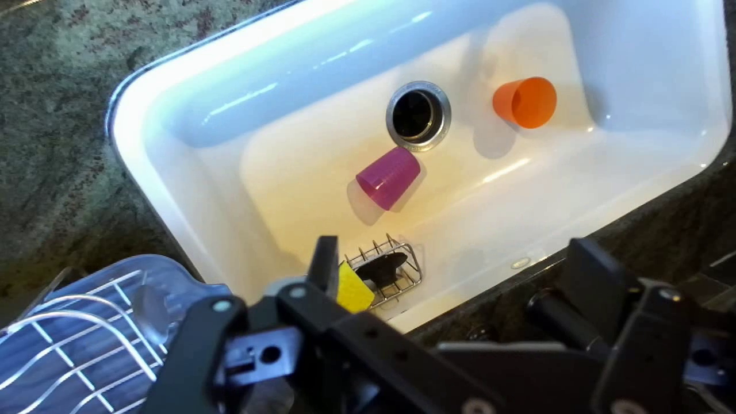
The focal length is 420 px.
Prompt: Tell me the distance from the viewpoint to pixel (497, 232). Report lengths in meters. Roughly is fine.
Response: 0.64 m.

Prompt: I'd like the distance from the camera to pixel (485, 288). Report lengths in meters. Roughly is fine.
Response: 0.56 m.

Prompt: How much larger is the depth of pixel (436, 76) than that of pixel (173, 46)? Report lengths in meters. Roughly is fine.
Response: 0.30 m.

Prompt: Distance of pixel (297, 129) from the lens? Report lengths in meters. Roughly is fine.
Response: 0.62 m.

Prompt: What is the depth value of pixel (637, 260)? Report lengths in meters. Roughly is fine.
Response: 0.59 m.

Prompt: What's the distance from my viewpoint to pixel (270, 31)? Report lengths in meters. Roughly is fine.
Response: 0.41 m.

